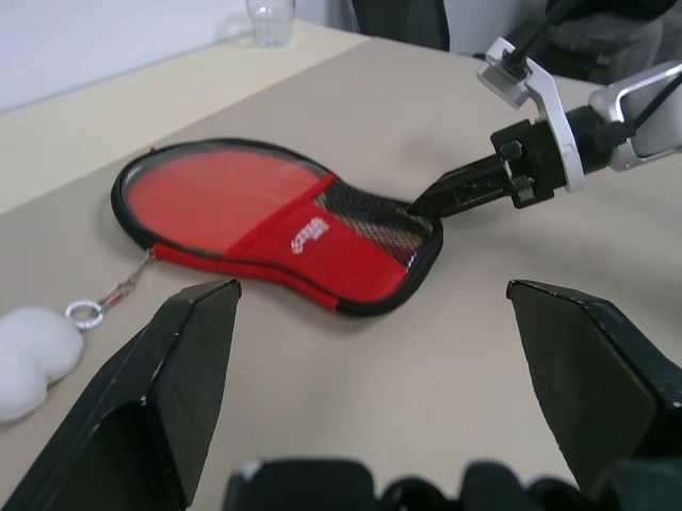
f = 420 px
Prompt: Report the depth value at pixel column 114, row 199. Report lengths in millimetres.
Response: Somewhere near 335 mm.

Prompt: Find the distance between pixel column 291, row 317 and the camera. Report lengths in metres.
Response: 0.275 m from the camera.

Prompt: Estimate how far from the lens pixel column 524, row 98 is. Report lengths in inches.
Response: I'd estimate 11.3 in.

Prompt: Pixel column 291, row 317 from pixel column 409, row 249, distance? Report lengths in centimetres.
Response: Around 9.3 cm, point to point.

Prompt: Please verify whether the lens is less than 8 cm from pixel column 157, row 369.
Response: yes

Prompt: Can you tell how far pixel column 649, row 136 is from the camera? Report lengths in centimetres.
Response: Close to 27.0 cm.

